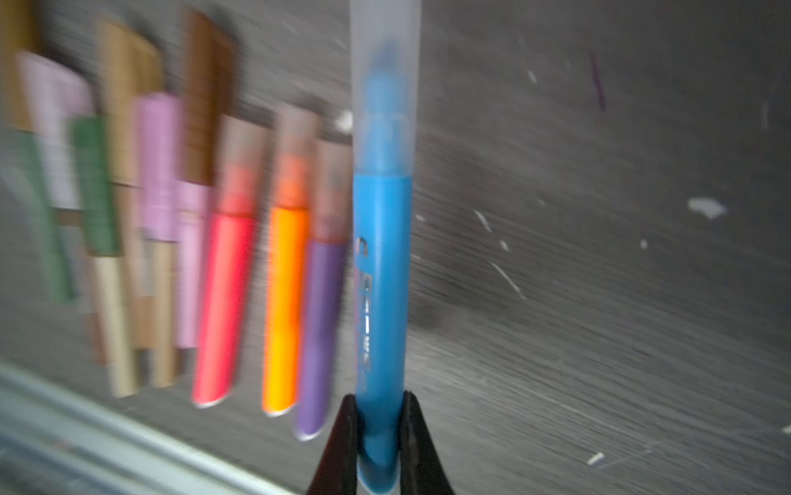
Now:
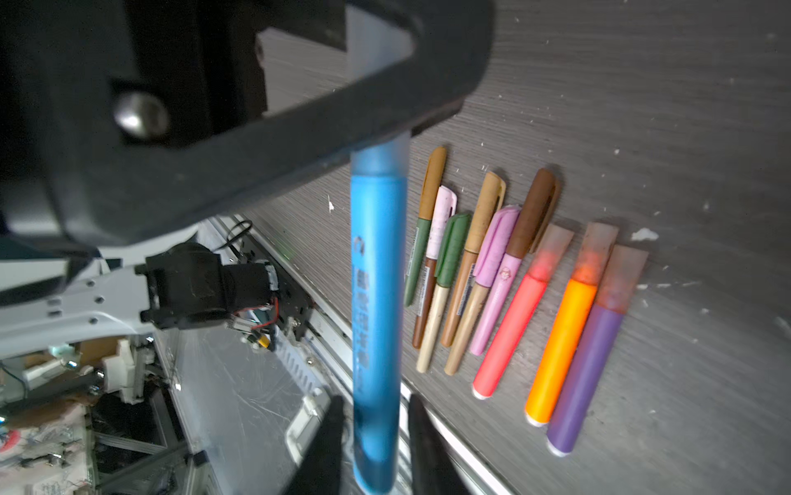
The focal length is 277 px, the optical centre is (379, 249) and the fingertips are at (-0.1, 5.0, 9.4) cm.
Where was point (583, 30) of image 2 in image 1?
out of view
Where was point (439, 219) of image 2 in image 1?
[57, 129]
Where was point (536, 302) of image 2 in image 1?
[245, 250]
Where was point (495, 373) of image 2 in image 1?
[220, 366]
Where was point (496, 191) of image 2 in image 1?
[134, 60]
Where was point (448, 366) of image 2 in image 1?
[161, 374]
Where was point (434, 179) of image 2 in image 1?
[7, 40]
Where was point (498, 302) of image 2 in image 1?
[196, 262]
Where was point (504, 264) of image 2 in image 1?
[183, 198]
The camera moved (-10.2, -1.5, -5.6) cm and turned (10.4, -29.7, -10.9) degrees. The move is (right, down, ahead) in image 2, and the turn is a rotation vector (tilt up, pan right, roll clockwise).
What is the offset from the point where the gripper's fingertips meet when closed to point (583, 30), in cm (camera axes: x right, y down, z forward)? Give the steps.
In image 1: out of view, so can't triangulate
Depth by eye ≈ 17.7 cm
Right of the camera ≈ 13.1 cm
Down from the camera ≈ -13.1 cm
Offset = (right, down, depth) − fingertips = (13.1, -13.1, 17.7) − (-0.1, 5.0, 9.4) = (13.2, -18.1, 8.3) cm
Between the fingers? no
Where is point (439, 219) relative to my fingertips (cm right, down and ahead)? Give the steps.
In image 1: (57, 129)
Lens distortion: small
Without the rotation = (57, 129) rotated by (-10.4, 29.7, 10.9) degrees = (301, 183)
Disparity in x = 301 − 439 = -138 px
Pixels from centre = 301 − 379 = -78 px
Depth = (focal length × move right − pixels from centre × move ahead) / disparity = (277 × (-10.2) − (-78) × (-5.6)) / (-138) = (-2825.4 − 436.8) / (-138) = -3262.2 / (-138) = 23.6 cm
Right of the camera ≈ 5.2 cm
Down from the camera ≈ -2.4 cm
Offset = (right, down, depth) − fingertips = (5.2, -2.4, 23.6) − (-0.1, 5.0, 9.4) = (5.3, -7.4, 14.2) cm
Between the fingers? no
